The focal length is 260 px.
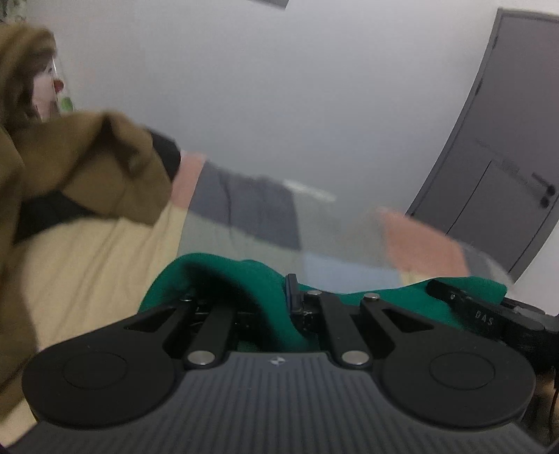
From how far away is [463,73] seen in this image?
3.607 feet

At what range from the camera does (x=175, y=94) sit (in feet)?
3.62

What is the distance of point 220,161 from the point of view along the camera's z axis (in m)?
1.36

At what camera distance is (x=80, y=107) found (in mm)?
1022

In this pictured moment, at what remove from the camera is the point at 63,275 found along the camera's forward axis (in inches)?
7.19

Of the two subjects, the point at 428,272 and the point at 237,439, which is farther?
the point at 428,272

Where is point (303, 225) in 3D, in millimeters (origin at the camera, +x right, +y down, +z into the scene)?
(32, 1, 383)

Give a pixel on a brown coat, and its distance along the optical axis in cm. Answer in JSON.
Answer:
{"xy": [105, 164], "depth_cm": 24.9}

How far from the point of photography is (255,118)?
123.3 cm

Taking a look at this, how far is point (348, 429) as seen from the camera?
38 millimetres

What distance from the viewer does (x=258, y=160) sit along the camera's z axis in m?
1.38

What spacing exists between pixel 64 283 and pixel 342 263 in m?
0.34

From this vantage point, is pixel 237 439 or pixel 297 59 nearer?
pixel 237 439

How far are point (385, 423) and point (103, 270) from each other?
10.22 inches

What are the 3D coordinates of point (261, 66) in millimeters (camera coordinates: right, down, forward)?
(-93, -749, 1079)

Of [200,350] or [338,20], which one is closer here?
[200,350]

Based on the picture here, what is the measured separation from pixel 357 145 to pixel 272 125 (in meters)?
0.48

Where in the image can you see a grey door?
(507, 168)

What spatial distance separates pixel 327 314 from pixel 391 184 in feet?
5.28
